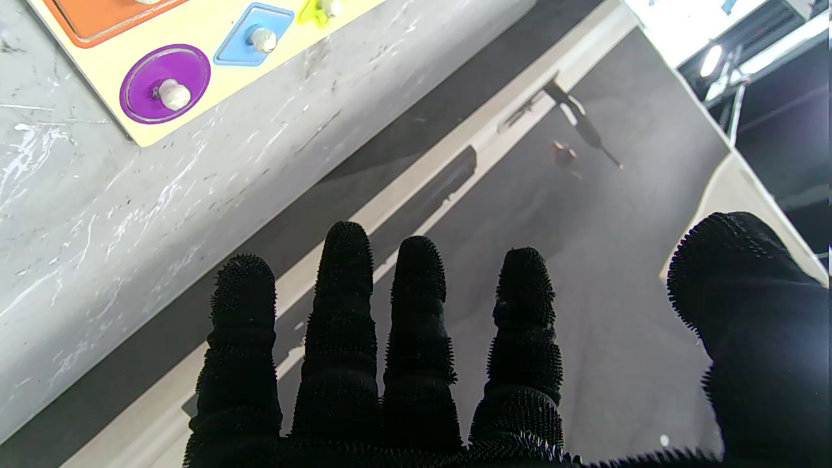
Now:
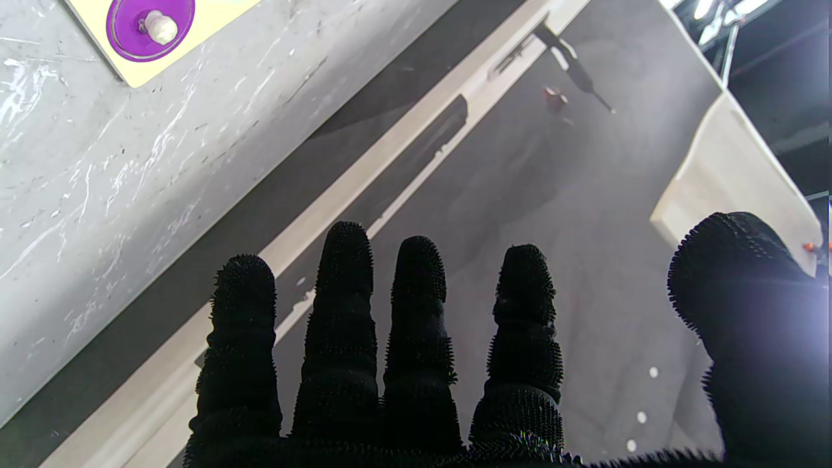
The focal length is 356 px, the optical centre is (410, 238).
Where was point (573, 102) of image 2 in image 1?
[581, 156]
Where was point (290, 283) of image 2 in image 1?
[288, 329]
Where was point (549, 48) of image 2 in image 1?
[558, 104]
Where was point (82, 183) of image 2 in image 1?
[84, 232]
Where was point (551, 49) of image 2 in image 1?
[560, 105]
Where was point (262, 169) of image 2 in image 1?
[269, 212]
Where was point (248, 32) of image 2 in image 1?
[263, 92]
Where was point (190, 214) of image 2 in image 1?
[192, 256]
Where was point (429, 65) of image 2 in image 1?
[440, 117]
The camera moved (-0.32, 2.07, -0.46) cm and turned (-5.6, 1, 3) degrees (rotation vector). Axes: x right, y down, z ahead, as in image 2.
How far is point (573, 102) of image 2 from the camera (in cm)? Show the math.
Same point in image 1: (581, 156)
Lens distortion: small
Without the rotation = (581, 156) rotated by (5.6, -1, -3) degrees = (573, 110)
Parallax in y = 110 - 102 = 8 px, too small to triangulate
Estimated depth ~ 75.1 cm
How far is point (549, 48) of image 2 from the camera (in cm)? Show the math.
Same point in image 1: (558, 104)
Lens distortion: small
Without the rotation = (558, 104) rotated by (5.6, -1, -3) degrees = (549, 56)
Parallax in y = 56 - 48 = 8 px, too small to triangulate
Estimated depth ~ 74.9 cm
